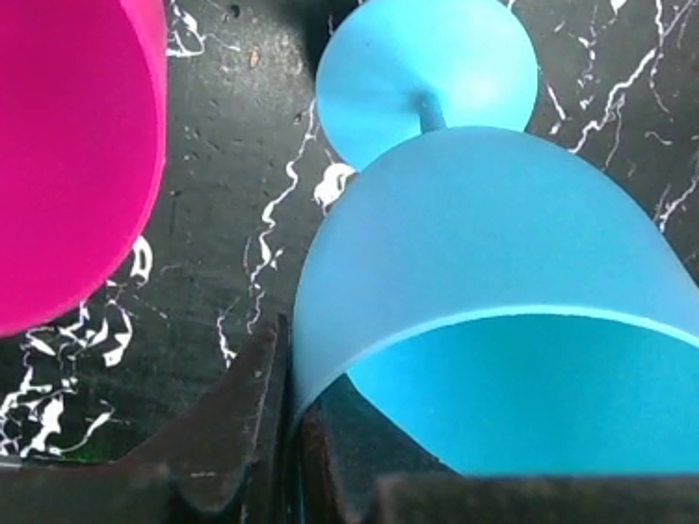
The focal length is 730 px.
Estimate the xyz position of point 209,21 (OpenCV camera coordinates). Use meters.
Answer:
(-0.051, -0.087, 0.258)

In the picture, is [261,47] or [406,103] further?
[261,47]

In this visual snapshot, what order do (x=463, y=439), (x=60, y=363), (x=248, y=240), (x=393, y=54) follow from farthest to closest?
(x=60, y=363)
(x=248, y=240)
(x=393, y=54)
(x=463, y=439)

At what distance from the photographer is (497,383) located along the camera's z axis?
0.550ft

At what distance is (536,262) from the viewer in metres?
0.10

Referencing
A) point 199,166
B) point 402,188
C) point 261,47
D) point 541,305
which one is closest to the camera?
point 541,305

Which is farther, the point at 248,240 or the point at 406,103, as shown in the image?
the point at 248,240

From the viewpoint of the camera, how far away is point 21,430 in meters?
0.36

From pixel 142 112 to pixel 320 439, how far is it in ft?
0.21

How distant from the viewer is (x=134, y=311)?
12.79 inches

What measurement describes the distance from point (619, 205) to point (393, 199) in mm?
38

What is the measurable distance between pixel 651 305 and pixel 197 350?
0.890 ft

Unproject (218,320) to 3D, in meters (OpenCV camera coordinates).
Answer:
(-0.061, 0.027, 0.335)

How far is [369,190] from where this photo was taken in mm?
137

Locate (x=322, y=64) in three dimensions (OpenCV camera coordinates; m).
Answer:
(-0.009, -0.066, 0.241)

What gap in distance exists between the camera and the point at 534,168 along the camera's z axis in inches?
5.03

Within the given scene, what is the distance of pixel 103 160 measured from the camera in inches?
5.18

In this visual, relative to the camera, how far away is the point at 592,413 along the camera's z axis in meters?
0.15

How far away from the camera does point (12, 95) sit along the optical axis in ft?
0.51

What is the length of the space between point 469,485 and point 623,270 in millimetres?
79

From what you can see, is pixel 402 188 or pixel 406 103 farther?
pixel 406 103

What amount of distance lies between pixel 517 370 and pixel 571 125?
0.552ft

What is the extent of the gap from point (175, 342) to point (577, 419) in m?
0.23
